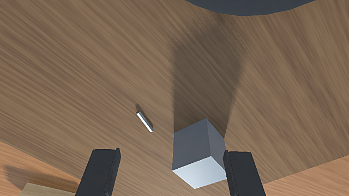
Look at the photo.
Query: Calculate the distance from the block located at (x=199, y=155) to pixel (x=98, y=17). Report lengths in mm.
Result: roughly 154 millimeters
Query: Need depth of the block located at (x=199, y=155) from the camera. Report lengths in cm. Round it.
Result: roughly 20 centimeters
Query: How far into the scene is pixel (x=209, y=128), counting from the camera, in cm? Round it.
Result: roughly 22 centimeters
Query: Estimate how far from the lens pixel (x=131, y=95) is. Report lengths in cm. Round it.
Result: roughly 21 centimeters
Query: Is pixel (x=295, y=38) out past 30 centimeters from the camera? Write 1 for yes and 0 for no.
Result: 0
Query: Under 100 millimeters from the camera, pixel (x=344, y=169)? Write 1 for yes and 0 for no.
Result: 0
